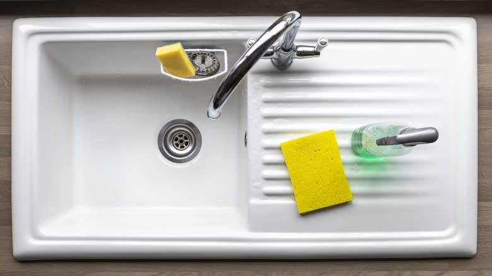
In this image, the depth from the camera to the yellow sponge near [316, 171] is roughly 633mm.
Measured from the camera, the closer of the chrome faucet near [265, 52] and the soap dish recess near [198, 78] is the chrome faucet.
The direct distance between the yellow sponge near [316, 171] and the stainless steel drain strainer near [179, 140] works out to 345mm.
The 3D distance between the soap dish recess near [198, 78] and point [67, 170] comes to 381mm.
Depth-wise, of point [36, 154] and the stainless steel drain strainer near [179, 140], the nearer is point [36, 154].
